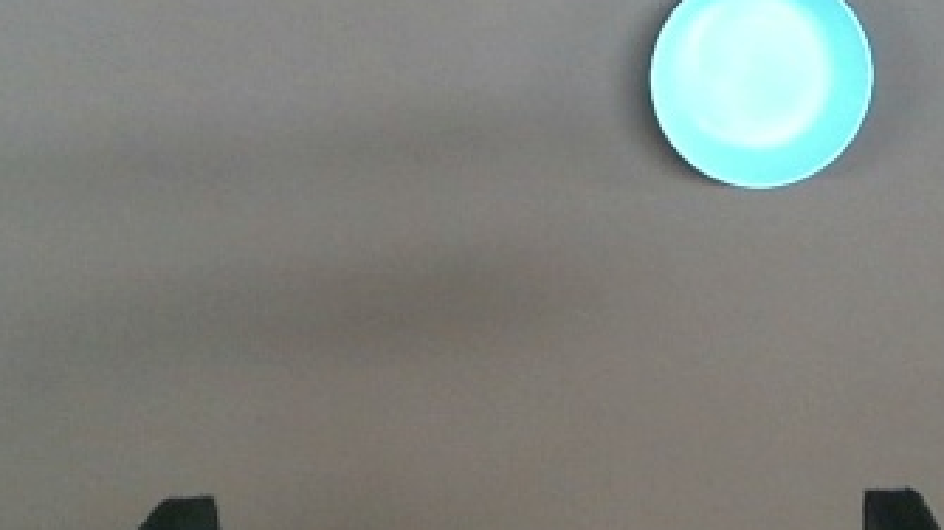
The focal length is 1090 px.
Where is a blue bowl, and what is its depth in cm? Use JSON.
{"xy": [762, 54], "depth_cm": 62.4}
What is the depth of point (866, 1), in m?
0.632
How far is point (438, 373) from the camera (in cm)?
66.2
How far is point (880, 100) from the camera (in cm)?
64.0
